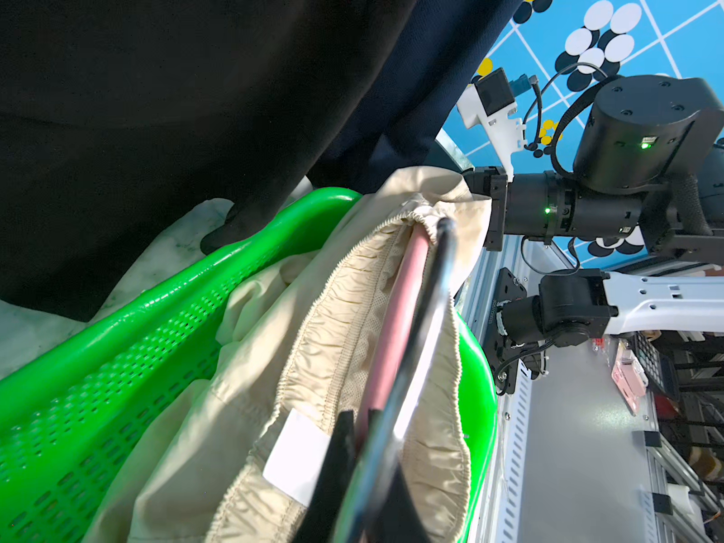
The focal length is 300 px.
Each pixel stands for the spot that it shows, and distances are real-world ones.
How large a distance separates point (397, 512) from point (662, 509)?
0.874 m

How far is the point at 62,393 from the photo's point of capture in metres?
0.149

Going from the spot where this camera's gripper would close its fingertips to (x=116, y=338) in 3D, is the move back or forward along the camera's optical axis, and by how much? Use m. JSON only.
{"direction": "forward", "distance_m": 0.058}

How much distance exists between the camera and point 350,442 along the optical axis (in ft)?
0.266

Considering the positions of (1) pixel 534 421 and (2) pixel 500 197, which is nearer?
(2) pixel 500 197

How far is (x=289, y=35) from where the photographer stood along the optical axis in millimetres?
108

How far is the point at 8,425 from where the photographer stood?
13.5 cm

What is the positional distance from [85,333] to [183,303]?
1.84 inches

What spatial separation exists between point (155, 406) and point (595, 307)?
0.469 meters

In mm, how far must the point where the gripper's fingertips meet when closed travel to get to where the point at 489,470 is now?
400

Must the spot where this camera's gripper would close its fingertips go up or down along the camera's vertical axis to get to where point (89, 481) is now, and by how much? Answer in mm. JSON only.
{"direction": "down", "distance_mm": 80}

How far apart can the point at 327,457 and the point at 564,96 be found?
0.688 m

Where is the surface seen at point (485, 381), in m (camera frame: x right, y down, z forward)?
(0.118, 0.098, 0.301)

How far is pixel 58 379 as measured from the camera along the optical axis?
0.463 feet

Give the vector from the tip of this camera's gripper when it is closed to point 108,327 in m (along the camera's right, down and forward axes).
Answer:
(-0.125, -0.019, 0.053)

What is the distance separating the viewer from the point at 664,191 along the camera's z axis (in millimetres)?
228

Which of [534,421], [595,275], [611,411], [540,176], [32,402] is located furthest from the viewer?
[611,411]

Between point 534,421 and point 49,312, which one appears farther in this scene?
point 534,421

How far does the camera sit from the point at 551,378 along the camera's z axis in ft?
1.820

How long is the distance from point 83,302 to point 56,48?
0.607 feet

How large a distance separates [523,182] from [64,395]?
1.142 ft

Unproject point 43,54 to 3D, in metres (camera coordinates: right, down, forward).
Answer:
(-0.108, -0.069, 0.097)

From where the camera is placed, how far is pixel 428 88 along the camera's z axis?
26.4cm

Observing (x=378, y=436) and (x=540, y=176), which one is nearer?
(x=378, y=436)

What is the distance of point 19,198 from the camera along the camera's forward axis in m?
0.159

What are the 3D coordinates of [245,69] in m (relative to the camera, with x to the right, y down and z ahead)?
(-0.047, -0.077, 0.118)

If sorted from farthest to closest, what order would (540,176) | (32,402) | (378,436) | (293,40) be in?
(540,176), (32,402), (293,40), (378,436)
